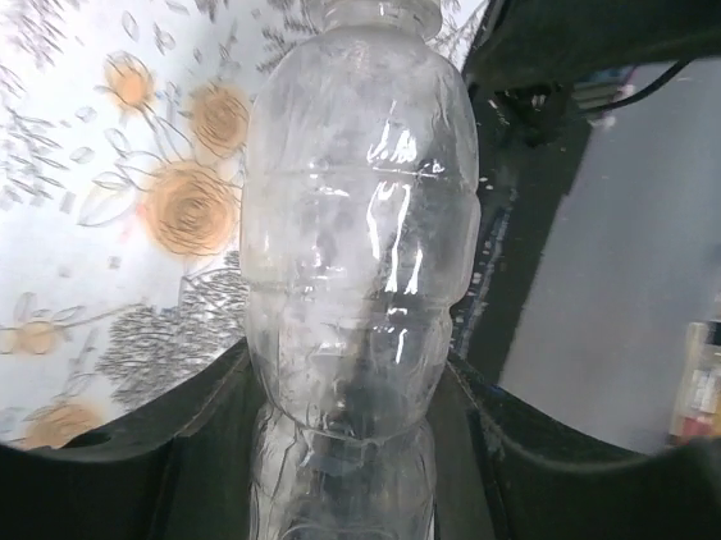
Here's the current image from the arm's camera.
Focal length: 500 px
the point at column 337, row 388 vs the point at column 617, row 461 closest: The point at column 617, row 461
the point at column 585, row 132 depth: 405 mm
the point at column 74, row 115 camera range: 187 mm
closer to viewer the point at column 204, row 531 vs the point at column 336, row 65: The point at column 204, row 531
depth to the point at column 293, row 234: 98 mm
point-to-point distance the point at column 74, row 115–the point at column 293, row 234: 140 mm
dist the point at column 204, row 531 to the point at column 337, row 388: 33 mm
